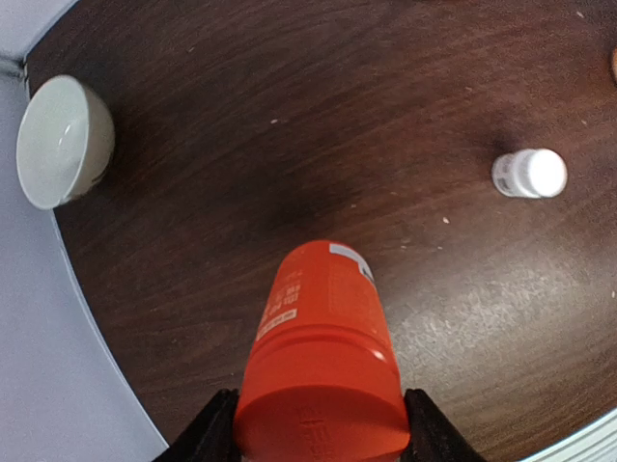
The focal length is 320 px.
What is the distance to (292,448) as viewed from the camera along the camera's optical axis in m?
0.073

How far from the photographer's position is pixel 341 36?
0.228 m

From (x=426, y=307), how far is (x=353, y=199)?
0.103m

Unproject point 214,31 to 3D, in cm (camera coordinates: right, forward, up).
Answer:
(-8.4, 24.4, 17.8)

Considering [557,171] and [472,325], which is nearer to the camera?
[557,171]

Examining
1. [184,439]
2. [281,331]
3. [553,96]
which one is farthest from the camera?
[553,96]

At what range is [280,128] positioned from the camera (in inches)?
9.64

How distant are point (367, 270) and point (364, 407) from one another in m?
0.087

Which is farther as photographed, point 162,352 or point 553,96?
point 162,352

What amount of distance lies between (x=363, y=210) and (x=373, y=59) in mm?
120

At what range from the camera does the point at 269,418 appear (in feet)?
0.240

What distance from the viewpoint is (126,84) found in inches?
10.42

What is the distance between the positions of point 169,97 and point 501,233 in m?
0.304

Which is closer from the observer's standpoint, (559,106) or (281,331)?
(281,331)

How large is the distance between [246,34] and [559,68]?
272 mm

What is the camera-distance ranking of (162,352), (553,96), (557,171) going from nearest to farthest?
(557,171) < (553,96) < (162,352)

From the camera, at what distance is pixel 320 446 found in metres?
0.073

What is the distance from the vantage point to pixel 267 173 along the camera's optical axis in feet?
0.822

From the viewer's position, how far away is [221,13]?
0.241 meters

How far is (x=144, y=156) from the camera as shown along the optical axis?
0.269m

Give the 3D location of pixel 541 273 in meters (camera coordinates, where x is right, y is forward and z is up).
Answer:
(0.193, 0.221, -0.034)

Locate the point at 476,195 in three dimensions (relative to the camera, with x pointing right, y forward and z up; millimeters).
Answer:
(128, 225, 28)

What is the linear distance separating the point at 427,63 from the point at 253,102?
0.464 ft
